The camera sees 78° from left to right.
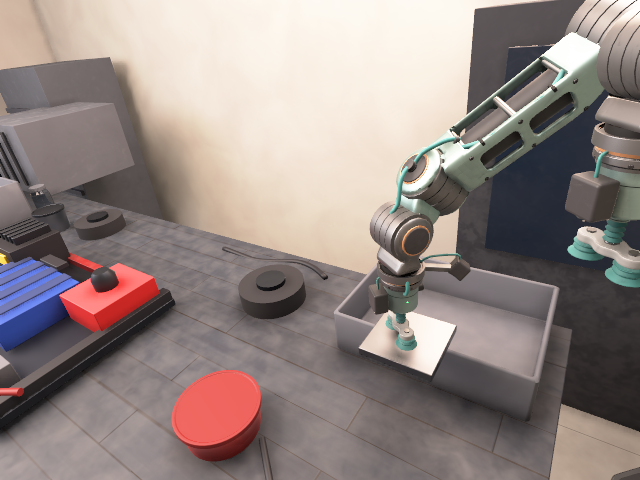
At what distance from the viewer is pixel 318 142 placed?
199.7cm

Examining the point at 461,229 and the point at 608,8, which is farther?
the point at 461,229

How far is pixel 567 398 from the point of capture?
1475 millimetres

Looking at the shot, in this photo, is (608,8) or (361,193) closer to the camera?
(608,8)

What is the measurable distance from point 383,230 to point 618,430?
1.466 m

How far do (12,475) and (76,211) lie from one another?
131.0cm

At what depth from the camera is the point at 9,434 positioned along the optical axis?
74.7 centimetres

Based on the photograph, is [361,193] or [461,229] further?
[361,193]

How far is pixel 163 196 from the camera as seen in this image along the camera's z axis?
303.3 cm

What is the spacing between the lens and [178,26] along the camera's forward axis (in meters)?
2.157

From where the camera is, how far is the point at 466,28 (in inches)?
55.56

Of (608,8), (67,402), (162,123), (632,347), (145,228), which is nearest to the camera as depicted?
(608,8)

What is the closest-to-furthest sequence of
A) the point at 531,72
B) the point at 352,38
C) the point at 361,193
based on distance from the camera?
the point at 531,72 < the point at 352,38 < the point at 361,193

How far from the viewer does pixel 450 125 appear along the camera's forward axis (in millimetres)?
1598

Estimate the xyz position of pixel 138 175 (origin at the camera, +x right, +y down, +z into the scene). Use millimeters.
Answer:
(-1272, -452, 2758)

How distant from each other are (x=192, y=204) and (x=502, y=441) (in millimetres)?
2609

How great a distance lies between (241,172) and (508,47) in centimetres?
167.7

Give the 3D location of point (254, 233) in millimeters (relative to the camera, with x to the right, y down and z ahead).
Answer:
(-437, -43, 2623)

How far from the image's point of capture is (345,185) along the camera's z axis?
202.7 cm

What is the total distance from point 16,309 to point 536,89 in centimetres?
113.2

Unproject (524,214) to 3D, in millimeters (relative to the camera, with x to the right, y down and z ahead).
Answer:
(644, -80, 1239)

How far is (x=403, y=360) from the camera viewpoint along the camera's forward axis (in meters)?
0.591

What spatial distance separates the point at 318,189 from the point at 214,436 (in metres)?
1.625
